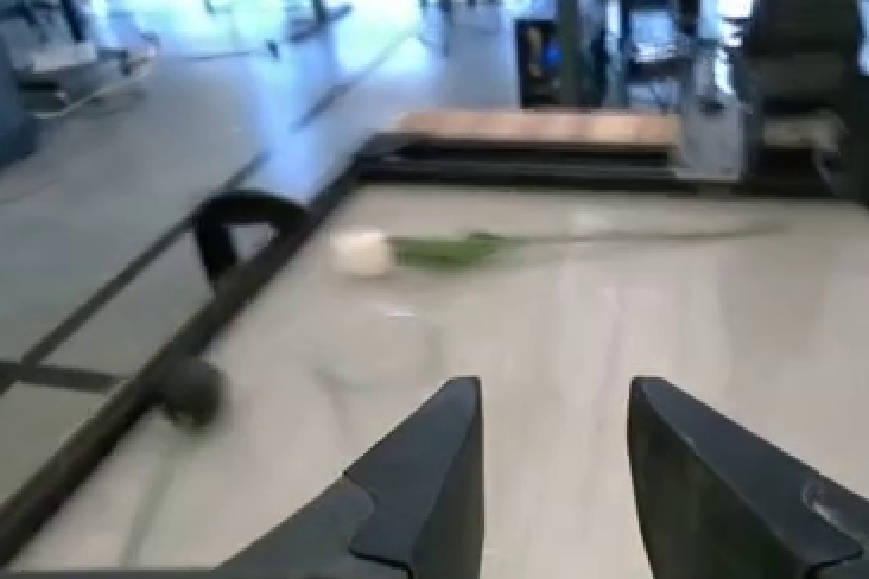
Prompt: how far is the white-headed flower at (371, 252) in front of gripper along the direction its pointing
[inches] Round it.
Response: about 17 in

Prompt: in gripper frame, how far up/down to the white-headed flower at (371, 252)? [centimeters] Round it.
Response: 11 cm down

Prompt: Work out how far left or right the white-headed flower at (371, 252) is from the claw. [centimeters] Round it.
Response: 9 cm to the left

